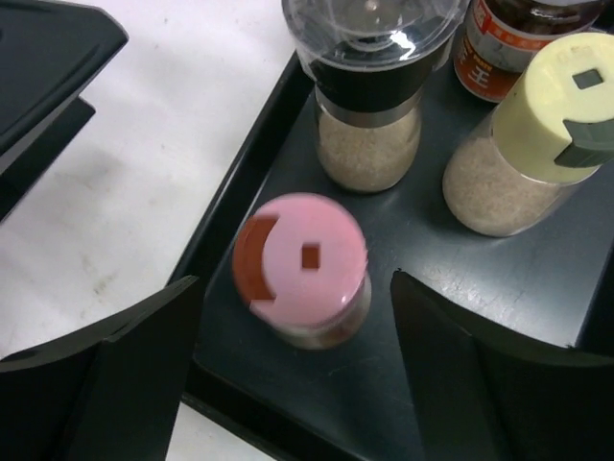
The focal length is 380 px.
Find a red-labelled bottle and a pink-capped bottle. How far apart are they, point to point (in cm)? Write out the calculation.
Red-labelled bottle: at (504, 48), depth ≈ 19.8 cm
Pink-capped bottle: at (302, 264), depth ≈ 13.1 cm
Offset across the image ≈ 15.2 cm
Depth offset = 19.8 − 13.1 = 6.7 cm
Total distance = √(offset across the image² + depth offset²) = √(15.2² + 6.7²) = 16.6 cm
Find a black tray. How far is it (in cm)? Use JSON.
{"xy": [422, 240], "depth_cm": 23.3}
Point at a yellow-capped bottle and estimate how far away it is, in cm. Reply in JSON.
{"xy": [523, 154], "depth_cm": 14.8}
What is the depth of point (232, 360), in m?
0.230
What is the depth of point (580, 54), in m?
0.135
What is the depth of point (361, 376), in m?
0.220
